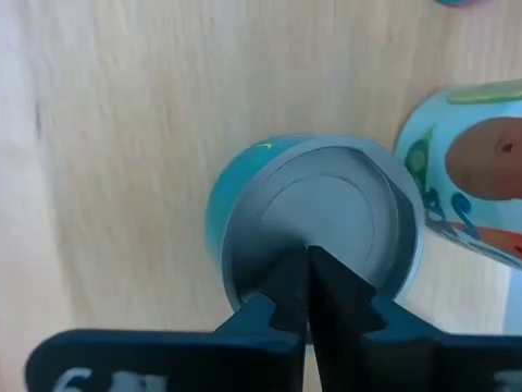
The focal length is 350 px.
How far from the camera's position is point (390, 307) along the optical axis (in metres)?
0.066

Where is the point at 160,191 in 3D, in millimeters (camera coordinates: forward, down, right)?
(119, -1, -34)

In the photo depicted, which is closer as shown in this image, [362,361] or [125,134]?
[362,361]

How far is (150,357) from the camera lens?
3.6 cm

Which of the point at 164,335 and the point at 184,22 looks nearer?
the point at 164,335

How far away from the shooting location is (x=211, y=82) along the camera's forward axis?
4.52 inches

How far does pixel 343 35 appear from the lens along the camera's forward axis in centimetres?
12.0

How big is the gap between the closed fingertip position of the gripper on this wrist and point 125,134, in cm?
6.8

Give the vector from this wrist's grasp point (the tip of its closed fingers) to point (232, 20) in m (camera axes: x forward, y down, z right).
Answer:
(0.003, -0.076, -0.022)

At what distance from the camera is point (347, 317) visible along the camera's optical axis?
64mm

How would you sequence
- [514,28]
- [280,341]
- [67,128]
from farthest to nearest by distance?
1. [514,28]
2. [67,128]
3. [280,341]

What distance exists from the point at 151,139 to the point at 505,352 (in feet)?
0.346

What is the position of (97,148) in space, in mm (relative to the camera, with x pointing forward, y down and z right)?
(111, -15, -51)

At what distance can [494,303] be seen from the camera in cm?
15.2

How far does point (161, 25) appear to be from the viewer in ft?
0.353

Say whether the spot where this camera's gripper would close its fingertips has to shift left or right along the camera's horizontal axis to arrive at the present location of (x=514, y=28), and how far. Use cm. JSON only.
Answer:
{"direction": "right", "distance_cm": 8.5}

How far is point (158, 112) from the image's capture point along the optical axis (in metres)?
0.113

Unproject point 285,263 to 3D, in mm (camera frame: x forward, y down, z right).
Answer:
(91, 17, 6)

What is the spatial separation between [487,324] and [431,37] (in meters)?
0.125

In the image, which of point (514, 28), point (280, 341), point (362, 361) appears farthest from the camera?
point (514, 28)

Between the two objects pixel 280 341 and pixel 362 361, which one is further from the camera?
pixel 362 361

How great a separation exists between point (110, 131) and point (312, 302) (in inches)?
3.13

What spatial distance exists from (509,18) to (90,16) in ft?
0.489

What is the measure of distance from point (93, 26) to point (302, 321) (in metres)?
0.100

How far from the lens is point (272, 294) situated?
2.85 inches

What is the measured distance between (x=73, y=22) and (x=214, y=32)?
1.60 inches
